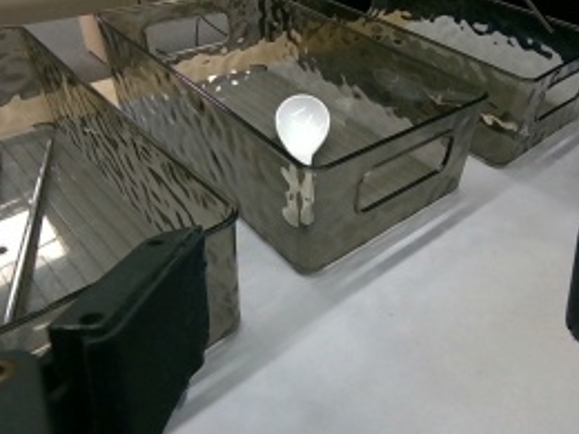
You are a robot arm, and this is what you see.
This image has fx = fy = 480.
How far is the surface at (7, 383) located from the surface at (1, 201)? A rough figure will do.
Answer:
Somewhere around 31 centimeters.
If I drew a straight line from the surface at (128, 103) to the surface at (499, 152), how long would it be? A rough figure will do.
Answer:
My estimate is 30 centimeters.
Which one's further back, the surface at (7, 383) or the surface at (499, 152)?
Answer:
The surface at (499, 152) sits farther back.
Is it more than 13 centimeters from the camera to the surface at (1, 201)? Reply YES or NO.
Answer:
YES
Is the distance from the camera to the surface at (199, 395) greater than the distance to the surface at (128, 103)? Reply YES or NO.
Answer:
NO
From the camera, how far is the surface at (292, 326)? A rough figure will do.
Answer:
It's 25 centimeters away.
